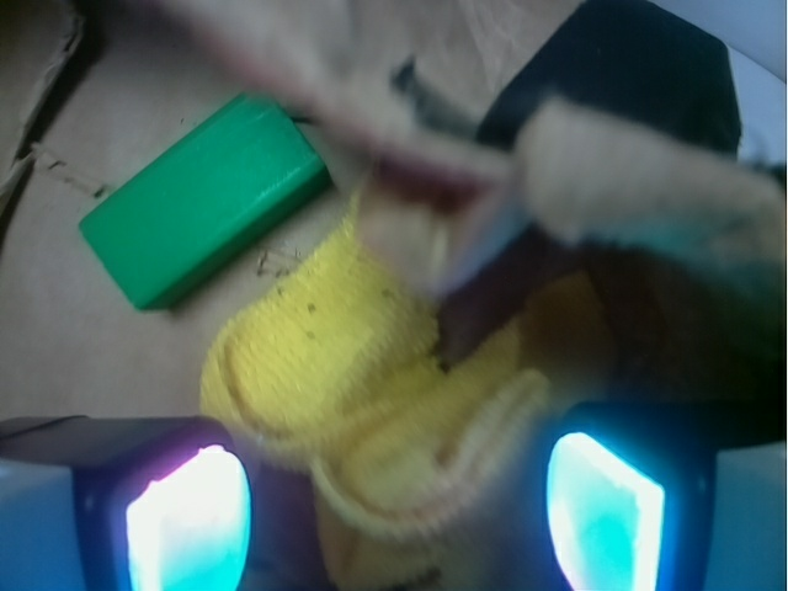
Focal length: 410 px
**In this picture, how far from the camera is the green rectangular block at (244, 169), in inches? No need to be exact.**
The green rectangular block at (244, 169) sits about 4 inches away.

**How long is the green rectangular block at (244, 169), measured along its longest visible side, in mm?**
59 millimetres end to end.

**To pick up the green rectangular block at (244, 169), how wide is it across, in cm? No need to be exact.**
Just about 3 centimetres.

